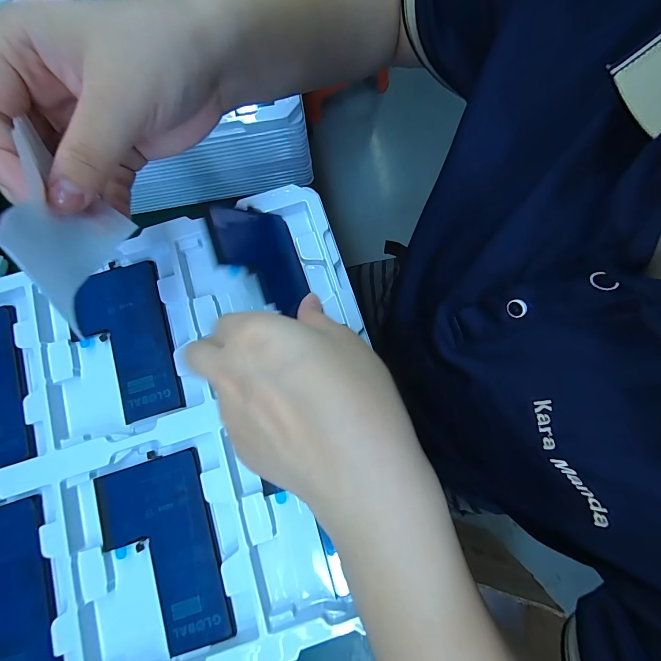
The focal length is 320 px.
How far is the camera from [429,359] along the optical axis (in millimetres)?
282

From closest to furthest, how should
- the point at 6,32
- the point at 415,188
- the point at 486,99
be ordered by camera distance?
the point at 6,32, the point at 486,99, the point at 415,188

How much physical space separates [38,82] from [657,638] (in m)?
0.36

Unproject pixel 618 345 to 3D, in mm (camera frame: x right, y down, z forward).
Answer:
(141, 7, 156)

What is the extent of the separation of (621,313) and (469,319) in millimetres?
88

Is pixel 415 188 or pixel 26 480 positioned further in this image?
pixel 415 188

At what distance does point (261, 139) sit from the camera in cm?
32.4

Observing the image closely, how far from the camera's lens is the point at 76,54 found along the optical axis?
5.35 inches

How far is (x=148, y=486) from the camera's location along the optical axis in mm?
202

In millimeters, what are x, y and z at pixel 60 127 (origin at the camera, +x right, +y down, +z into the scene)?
(-139, -105, 164)

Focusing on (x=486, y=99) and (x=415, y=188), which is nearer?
(x=486, y=99)

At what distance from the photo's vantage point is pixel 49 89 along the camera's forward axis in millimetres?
144

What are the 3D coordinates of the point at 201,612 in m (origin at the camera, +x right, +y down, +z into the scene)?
(-0.075, 0.164, 0.185)

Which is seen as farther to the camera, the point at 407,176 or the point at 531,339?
the point at 407,176

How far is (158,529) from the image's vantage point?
0.20 m

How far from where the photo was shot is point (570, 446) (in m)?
0.17

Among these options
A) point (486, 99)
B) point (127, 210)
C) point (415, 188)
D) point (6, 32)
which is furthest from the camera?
point (415, 188)

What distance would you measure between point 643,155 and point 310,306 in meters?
0.16

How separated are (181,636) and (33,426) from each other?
6.31 inches

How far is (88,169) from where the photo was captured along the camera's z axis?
145 millimetres

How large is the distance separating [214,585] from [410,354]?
236mm

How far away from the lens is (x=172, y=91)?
0.491ft
